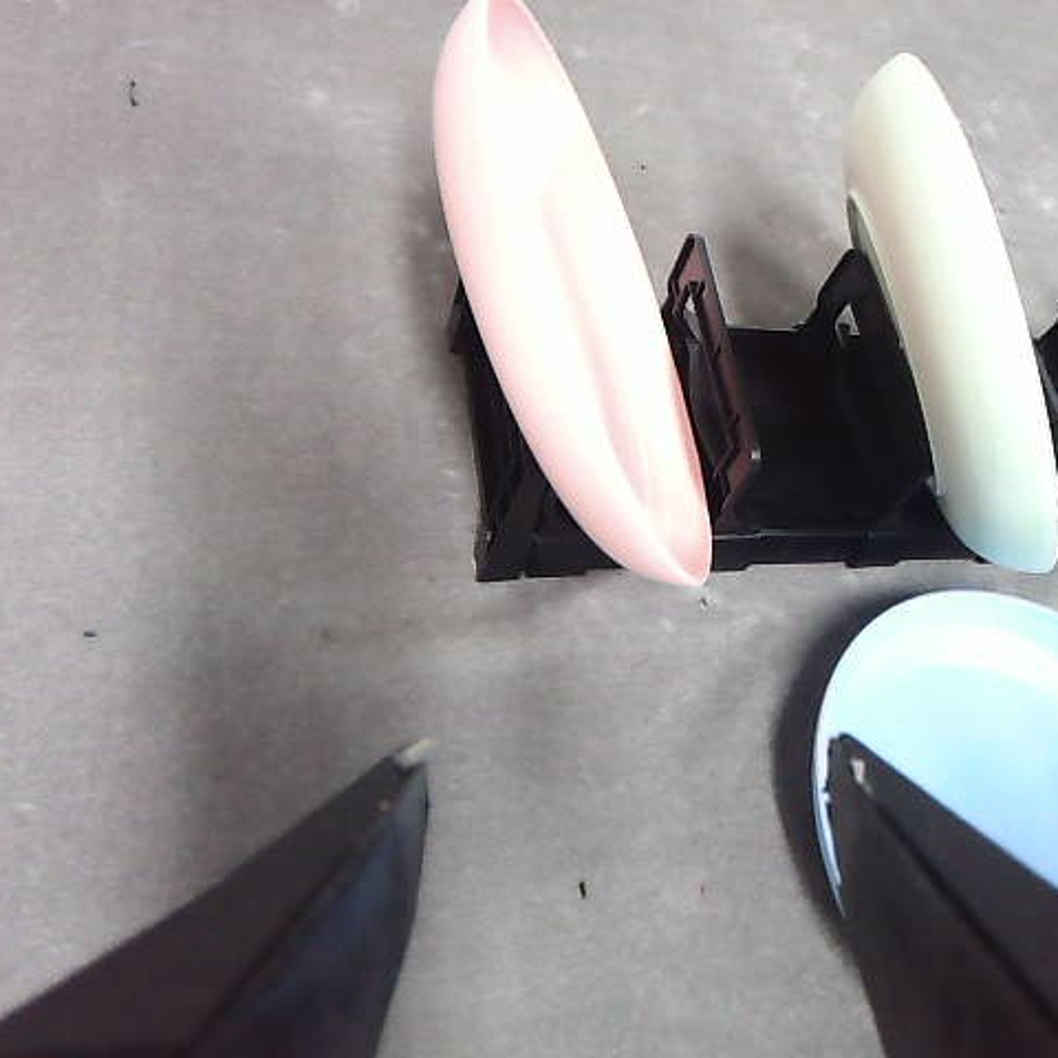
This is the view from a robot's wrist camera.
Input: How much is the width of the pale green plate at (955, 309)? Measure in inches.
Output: ~1.6 in
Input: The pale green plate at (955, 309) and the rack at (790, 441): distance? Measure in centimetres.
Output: ~14.9 cm
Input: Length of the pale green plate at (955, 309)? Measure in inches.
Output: ~6.9 in
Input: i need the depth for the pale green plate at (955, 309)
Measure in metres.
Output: ~0.299 m
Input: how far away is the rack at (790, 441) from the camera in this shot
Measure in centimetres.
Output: ~44.4 cm
